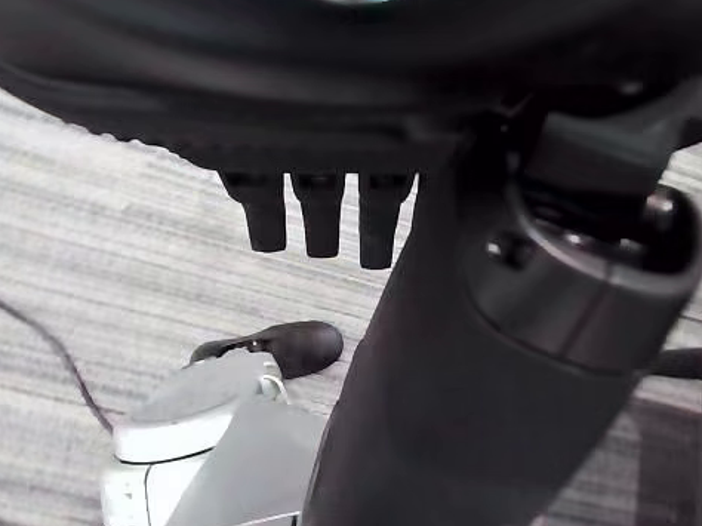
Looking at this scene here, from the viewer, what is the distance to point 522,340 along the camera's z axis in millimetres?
64

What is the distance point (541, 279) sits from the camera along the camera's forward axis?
0.059m

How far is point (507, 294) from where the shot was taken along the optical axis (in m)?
0.062

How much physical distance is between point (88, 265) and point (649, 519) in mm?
872

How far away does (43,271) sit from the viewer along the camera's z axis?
581mm

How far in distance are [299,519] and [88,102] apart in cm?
17.7

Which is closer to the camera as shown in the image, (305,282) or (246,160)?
(246,160)

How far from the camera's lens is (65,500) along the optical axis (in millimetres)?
544

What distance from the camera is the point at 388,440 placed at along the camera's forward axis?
0.093 m

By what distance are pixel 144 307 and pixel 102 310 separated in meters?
0.050

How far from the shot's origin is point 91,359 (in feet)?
1.879

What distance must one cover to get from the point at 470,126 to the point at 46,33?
0.169ft

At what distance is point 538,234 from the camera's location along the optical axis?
0.192ft

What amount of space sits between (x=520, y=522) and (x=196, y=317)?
56.4cm

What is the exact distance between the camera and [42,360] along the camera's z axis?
1.851 ft

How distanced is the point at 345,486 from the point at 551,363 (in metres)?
0.069

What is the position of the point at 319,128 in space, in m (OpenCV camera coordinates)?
(-0.004, -0.019, 0.062)

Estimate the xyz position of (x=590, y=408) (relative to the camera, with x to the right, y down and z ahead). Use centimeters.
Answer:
(3.7, 2.2, 6.8)

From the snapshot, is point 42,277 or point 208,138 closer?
point 208,138

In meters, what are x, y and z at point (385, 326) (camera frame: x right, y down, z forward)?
(0.007, 0.013, 0.090)

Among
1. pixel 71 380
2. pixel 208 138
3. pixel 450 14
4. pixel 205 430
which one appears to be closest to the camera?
pixel 450 14

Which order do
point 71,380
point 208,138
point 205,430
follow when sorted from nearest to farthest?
point 208,138 → point 205,430 → point 71,380

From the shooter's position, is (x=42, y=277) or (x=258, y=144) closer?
(x=258, y=144)
